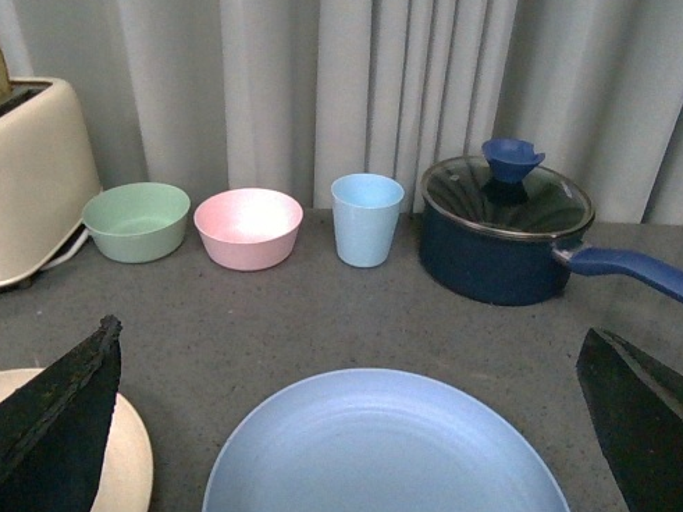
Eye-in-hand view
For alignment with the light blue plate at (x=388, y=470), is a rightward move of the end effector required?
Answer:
Yep
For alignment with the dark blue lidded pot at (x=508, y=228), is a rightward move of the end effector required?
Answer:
Yep
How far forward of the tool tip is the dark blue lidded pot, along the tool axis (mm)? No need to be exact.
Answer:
Approx. 357 millimeters
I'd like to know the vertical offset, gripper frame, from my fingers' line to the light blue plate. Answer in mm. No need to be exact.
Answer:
Down: 271 millimeters
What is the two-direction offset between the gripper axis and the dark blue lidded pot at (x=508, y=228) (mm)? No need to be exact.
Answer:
Right: 181 millimeters, then down: 190 millimeters
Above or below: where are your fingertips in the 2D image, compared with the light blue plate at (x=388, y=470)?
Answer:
Above
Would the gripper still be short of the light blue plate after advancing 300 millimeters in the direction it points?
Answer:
Nope
